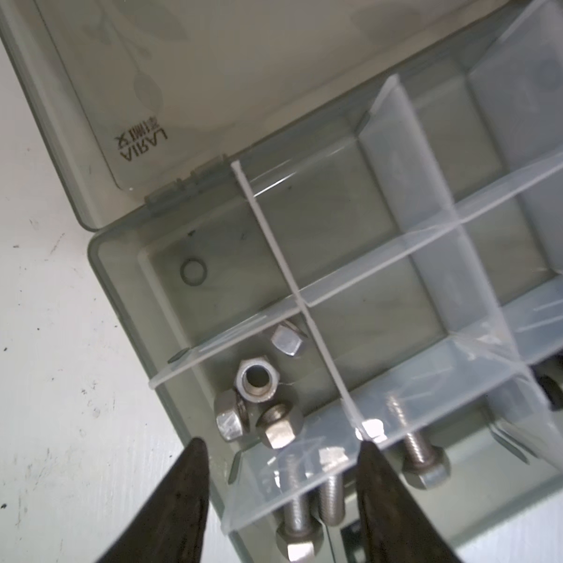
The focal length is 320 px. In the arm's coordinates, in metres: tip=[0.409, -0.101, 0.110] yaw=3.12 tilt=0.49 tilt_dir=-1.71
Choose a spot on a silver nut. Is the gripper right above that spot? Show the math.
Silver nut: at (280, 425)
Going straight down, the gripper lands at: (275, 381)
Offset right in the image ≈ 0.002 m
Offset up in the image ≈ -0.019 m
Image right, in the arm's axes = (cos(yaw), sin(yaw)) = (cos(3.12), sin(3.12)) = (-1.000, 0.022)
Image up, in the arm's axes = (-sin(yaw), cos(yaw)) = (-0.022, -1.000)
Move = offset right × image right + offset up × image up = 0.002 × (-1.000, 0.022) + (-0.019) × (-0.022, -1.000) = (-0.002, 0.019) m
New position = tip + move = (0.409, -0.101) + (-0.002, 0.019) = (0.407, -0.082) m
Length of the move = √((-0.002)² + 0.019²) = 0.019 m
Lined up (within 0.02 m)? 0.019 < 0.02, so yes
